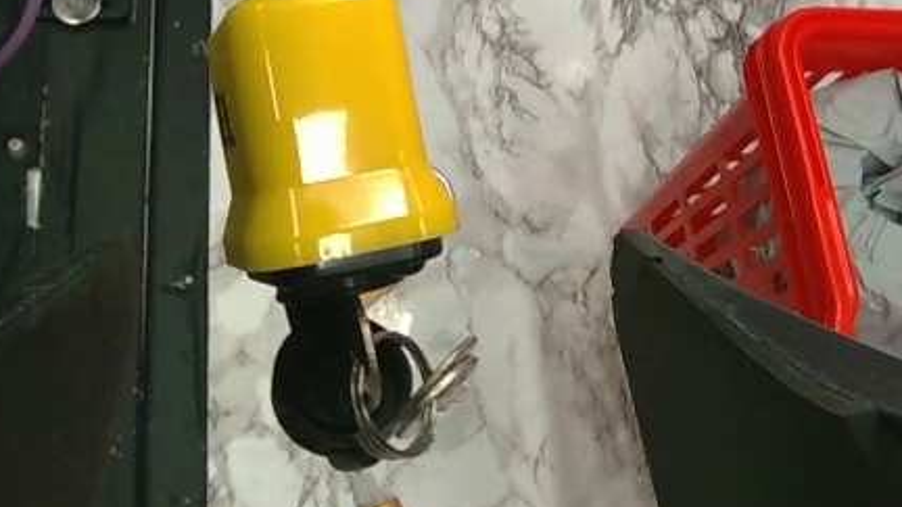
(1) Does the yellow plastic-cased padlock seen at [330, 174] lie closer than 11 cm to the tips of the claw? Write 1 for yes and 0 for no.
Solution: 1
